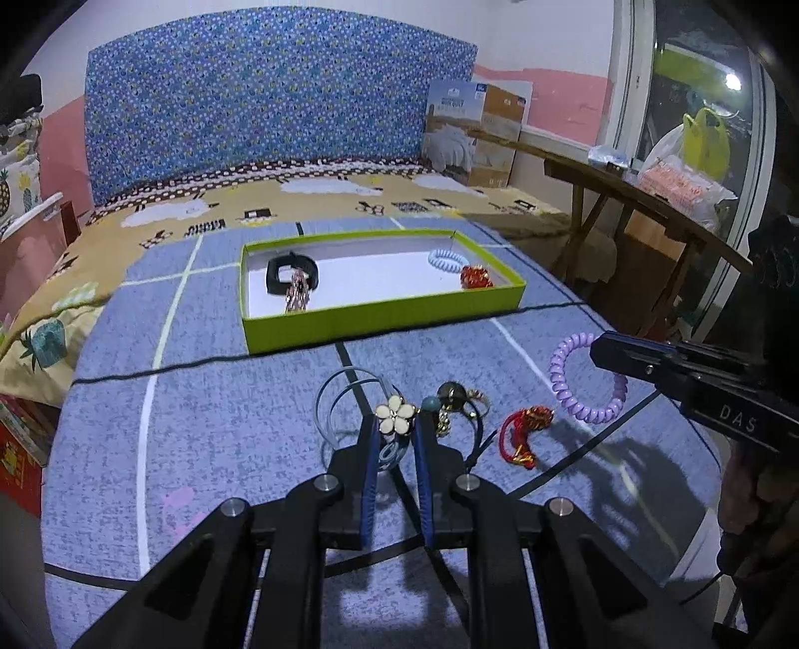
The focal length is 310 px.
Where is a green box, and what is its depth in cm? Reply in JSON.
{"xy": [275, 332], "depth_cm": 21.7}
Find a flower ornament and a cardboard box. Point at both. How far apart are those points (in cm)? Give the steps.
Flower ornament: pixel (395, 415), depth ~ 12.1 cm
Cardboard box: pixel (459, 107), depth ~ 107.3 cm
Difference across the image ~ 114.2 cm
Depth difference = 107.3 - 12.1 = 95.2 cm
Total distance = sqrt(difference across the image**2 + depth difference**2) = sqrt(114.2**2 + 95.2**2) = 148.7 cm
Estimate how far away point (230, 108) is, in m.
0.875
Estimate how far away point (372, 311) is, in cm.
24.0
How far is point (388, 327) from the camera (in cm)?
25.9
